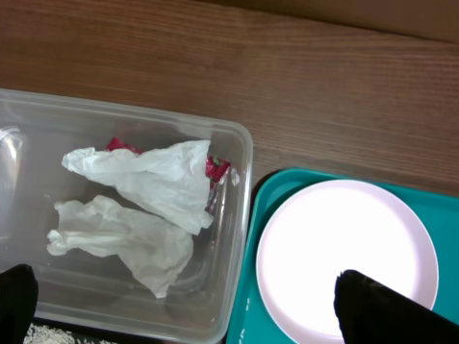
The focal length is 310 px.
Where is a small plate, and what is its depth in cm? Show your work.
Pixel: (344, 227)
Opposite edges: (259, 289), (424, 227)
Size in the image = √((424 - 259)² + (289 - 227)²) = 176 px
Real size ≈ 18.5 cm
Depth = focal length × real size / size in the image = 310 × 18.5 / 176 = 32.6 cm
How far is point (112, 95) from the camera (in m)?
0.380
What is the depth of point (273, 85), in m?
0.370
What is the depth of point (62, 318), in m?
0.319
